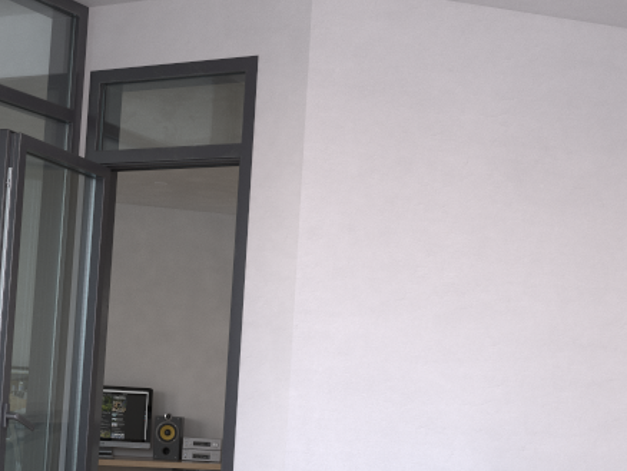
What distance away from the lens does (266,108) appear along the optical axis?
5.41m

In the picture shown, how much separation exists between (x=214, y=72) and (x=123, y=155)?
0.57m

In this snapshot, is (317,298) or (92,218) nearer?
(317,298)

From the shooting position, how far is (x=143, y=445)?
31.4 ft

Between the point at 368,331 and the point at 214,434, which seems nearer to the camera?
the point at 368,331

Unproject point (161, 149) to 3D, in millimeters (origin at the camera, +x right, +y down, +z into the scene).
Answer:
(-670, -374, 5651)

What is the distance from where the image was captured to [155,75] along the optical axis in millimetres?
5723

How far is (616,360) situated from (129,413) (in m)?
4.94

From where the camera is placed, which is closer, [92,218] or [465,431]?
[465,431]

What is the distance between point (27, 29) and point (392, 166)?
1.71 metres

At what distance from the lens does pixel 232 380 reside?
5.30 meters

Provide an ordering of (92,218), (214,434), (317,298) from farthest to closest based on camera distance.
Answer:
1. (214,434)
2. (92,218)
3. (317,298)

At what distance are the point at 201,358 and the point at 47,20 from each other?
182 inches

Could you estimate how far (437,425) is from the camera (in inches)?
209

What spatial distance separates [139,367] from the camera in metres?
9.82

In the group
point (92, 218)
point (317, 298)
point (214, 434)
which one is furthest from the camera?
point (214, 434)

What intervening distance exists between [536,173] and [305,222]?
3.52 feet

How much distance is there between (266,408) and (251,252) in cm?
66

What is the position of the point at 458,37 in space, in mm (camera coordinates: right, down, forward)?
(626, -845, 5534)

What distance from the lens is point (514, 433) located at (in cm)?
540

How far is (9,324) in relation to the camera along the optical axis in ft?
16.4

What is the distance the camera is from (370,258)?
532cm

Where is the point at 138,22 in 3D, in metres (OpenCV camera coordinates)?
(-0.79, -0.95, 5.82)
